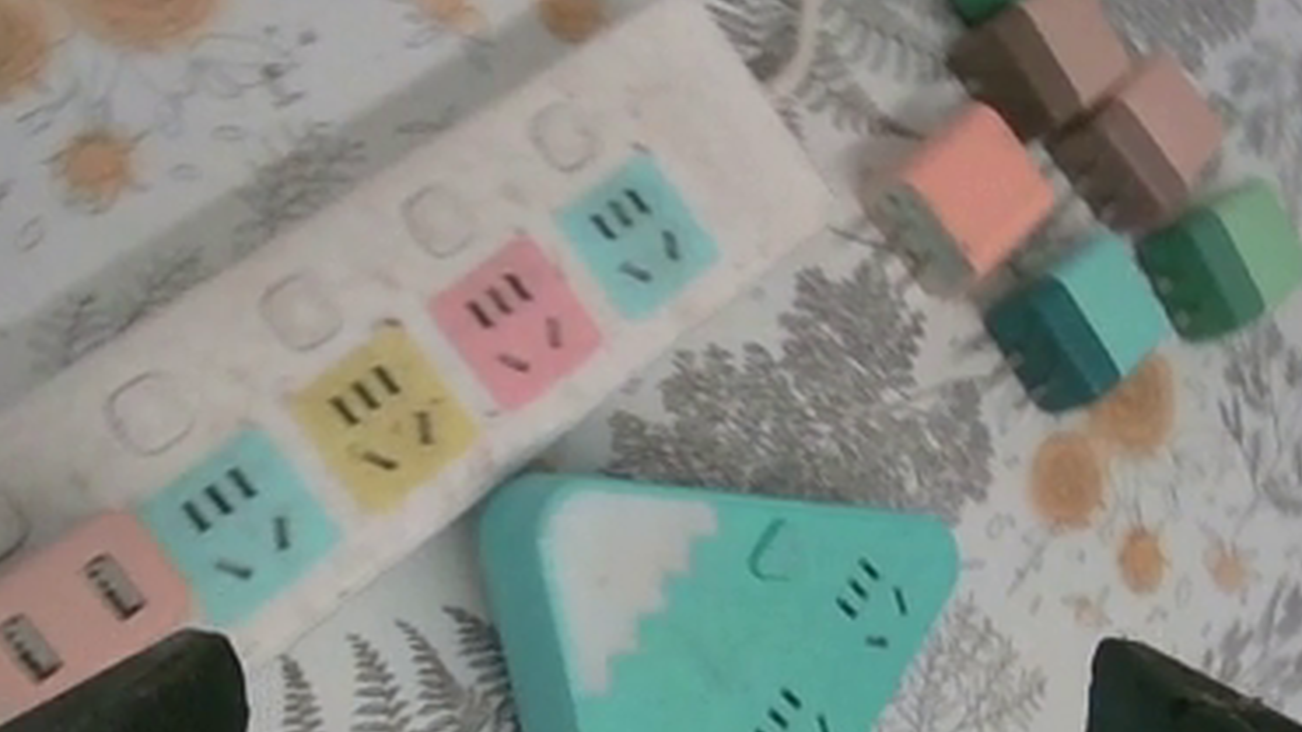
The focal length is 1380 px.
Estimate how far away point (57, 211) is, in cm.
32.9
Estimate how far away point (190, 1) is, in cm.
34.8
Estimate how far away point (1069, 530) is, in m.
0.440
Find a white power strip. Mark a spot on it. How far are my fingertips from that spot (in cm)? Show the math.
Where the fingertips would meet: pixel (659, 663), depth ~ 14.9 cm
White power strip: pixel (222, 471), depth ~ 30.7 cm
Ahead = object depth - fingertip depth = 30.7 - 14.9 = 15.8 cm
Right of the fingertips ~ -9.7 cm
Down from the fingertips ~ -2.3 cm
Straight-line distance = sqrt(ahead**2 + right**2 + down**2) = sqrt(15.8**2 + (-9.7)**2 + (-2.3)**2) = 18.7 cm
